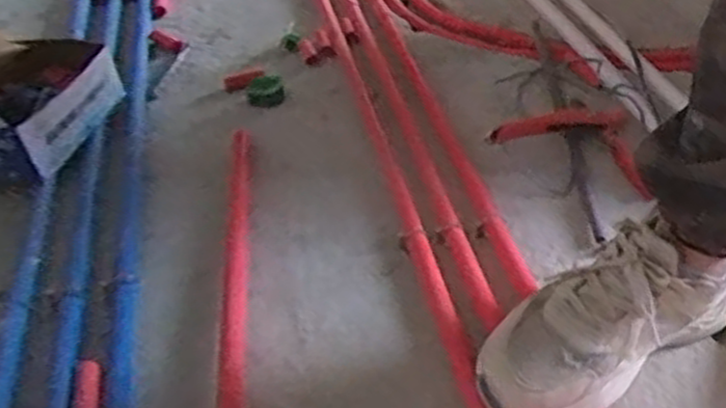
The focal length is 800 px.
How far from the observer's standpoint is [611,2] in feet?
4.31

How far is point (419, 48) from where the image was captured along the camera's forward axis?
1199 mm

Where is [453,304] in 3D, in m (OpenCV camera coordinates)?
(0.087, 0.095, 0.774)

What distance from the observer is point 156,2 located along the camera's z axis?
1392mm

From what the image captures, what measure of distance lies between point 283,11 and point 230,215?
523mm

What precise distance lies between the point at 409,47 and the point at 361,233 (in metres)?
0.43

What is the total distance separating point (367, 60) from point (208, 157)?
0.29 metres

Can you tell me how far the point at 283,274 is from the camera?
83.4cm

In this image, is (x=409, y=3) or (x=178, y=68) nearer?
(x=178, y=68)

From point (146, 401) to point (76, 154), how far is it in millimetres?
372

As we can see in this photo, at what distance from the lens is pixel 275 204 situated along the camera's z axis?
92.8cm

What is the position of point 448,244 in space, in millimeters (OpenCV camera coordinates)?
(89, 42, 837)

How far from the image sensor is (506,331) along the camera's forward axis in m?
0.67

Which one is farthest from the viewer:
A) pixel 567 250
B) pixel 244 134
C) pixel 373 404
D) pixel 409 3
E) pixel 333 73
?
pixel 409 3

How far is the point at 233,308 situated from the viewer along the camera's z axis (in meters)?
0.80

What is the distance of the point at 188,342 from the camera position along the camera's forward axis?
0.79 meters

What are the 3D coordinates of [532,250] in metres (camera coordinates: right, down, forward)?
(0.178, 0.051, 0.839)

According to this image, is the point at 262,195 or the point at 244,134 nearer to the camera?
the point at 262,195

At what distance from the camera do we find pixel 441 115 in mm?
1029

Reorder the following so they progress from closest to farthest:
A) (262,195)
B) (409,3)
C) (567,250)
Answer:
(567,250) → (262,195) → (409,3)

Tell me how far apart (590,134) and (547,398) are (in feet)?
1.46

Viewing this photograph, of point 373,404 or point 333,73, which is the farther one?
point 333,73

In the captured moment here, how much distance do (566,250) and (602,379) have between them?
0.750 ft
